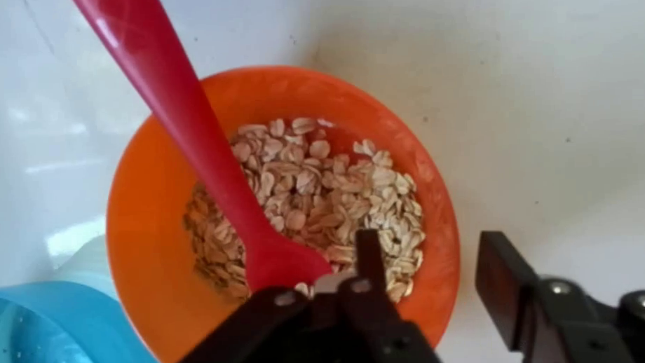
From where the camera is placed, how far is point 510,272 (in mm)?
140

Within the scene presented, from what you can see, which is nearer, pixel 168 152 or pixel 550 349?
pixel 550 349

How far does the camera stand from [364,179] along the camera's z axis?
0.651 ft

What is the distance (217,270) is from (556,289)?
0.130 m

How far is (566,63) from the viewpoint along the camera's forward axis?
19.1cm

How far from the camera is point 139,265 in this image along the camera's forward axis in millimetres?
186

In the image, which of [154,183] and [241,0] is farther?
[241,0]

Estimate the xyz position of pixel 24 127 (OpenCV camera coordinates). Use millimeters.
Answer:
(-140, -25, 246)

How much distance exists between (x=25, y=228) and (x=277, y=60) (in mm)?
152

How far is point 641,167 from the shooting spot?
7.47 inches

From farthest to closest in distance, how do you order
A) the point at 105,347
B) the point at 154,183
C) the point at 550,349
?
the point at 105,347, the point at 154,183, the point at 550,349

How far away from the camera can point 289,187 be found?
0.203 meters

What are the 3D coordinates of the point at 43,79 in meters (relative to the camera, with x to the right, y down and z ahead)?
(-0.127, -0.046, 0.241)

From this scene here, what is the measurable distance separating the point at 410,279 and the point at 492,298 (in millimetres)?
42

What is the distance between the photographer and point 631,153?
190 mm

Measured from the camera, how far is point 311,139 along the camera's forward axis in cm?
20.1

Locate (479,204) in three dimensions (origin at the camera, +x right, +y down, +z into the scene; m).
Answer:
(0.063, 0.009, 0.204)

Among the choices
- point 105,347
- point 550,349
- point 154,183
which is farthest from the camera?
point 105,347

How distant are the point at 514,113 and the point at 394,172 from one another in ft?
0.169

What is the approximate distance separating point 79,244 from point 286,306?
17.2cm

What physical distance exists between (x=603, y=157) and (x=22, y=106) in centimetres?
25.2

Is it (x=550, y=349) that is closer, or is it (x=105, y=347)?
(x=550, y=349)

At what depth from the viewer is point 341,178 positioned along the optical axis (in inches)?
7.87
